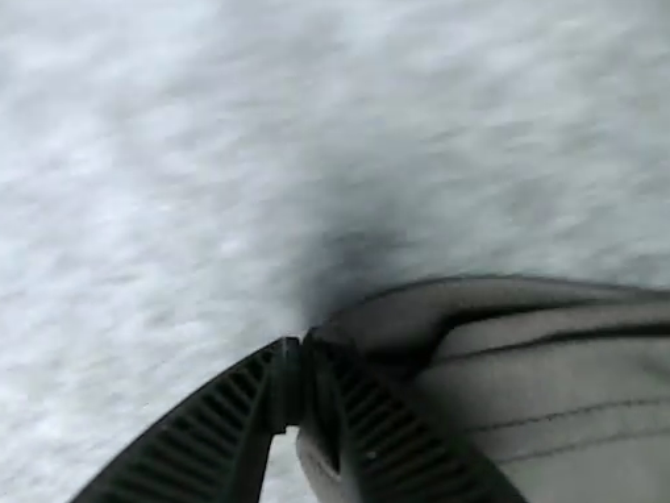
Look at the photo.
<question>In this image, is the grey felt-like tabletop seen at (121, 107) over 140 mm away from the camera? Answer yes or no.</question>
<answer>no</answer>
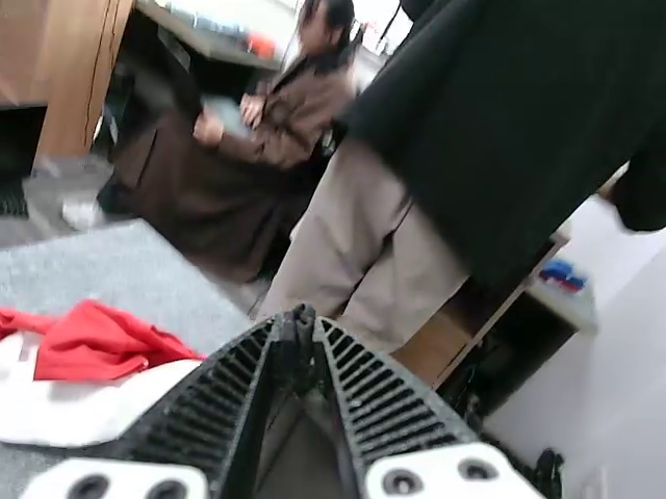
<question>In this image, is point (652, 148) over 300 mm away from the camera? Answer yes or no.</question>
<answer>yes</answer>
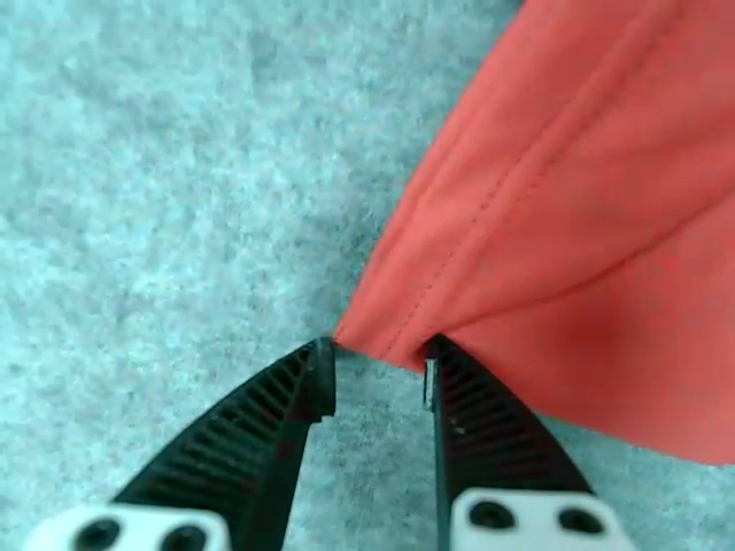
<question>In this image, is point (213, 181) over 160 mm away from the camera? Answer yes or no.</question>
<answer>no</answer>
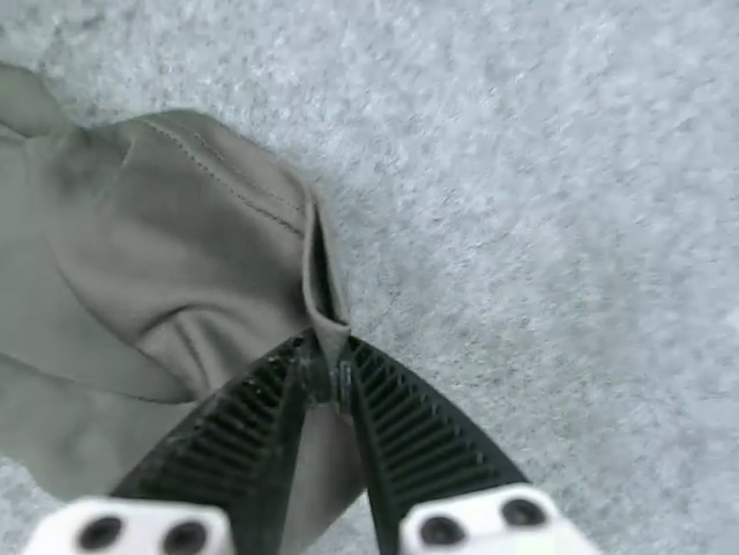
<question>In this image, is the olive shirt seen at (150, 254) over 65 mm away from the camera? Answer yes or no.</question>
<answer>yes</answer>
